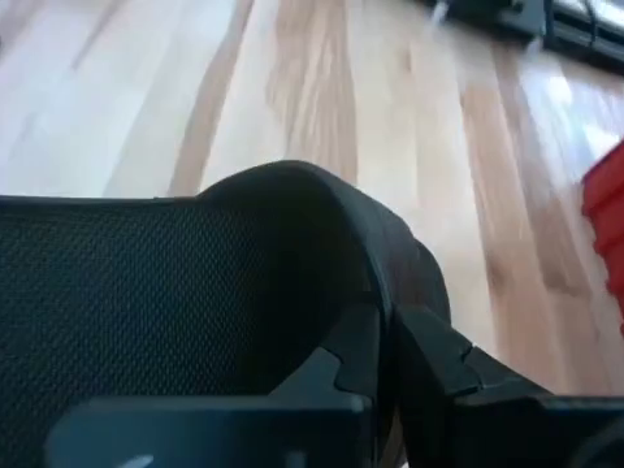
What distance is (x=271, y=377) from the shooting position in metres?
0.15

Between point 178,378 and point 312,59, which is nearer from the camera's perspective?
point 178,378

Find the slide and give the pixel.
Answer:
(360,281)

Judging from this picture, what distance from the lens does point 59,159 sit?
0.724ft

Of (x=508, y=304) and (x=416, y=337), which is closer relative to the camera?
(x=416, y=337)

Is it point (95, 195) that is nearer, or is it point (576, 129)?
point (95, 195)

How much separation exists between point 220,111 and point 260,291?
5.93 inches

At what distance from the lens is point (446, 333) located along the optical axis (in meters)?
0.08

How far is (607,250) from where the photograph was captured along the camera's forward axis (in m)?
0.28

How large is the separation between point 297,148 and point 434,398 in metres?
0.22

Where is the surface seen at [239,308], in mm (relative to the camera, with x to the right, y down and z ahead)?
(-26, 27, 154)

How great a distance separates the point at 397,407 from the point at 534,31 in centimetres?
42.5

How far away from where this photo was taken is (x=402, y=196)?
0.27 meters

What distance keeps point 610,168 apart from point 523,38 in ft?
0.60

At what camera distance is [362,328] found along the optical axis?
0.267ft

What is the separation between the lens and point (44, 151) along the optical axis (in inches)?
8.70

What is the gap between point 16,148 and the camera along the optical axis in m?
0.22

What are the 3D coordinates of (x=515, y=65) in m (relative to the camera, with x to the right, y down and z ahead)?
(0.196, -0.162, 0.391)
